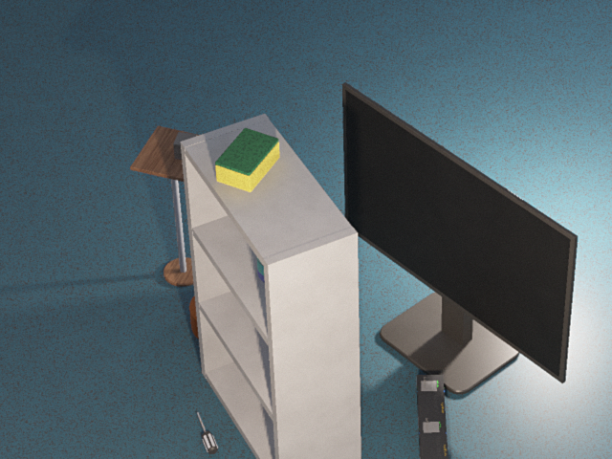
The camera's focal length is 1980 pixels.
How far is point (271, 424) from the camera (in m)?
3.450
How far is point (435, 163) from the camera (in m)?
3.350
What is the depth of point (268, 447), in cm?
341.1
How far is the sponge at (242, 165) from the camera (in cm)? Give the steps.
Actual size ~ 10.6 cm
Endpoints: (227, 184), (268, 135)
Apparent size = sqrt((268 - 227)**2 + (184 - 135)**2) = 64 px
Distance = focal length * actual size / apparent size = 1980 * 10.6 / 64 = 327.9 cm
